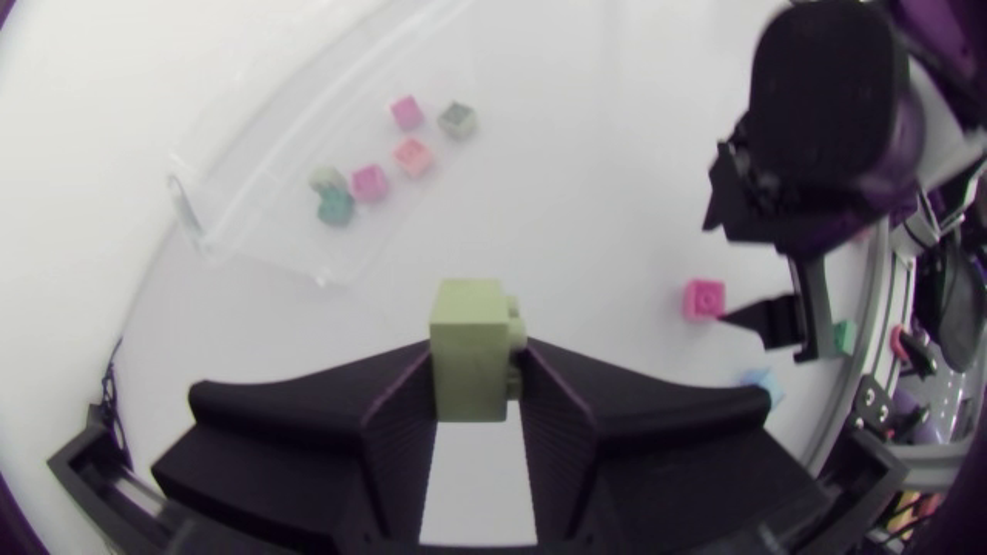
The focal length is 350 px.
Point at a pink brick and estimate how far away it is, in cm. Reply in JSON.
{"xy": [704, 306], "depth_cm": 23.4}
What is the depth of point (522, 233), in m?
0.312
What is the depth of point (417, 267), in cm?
32.2
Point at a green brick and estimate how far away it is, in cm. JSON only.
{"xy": [478, 333], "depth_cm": 8.7}
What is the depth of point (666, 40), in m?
0.372
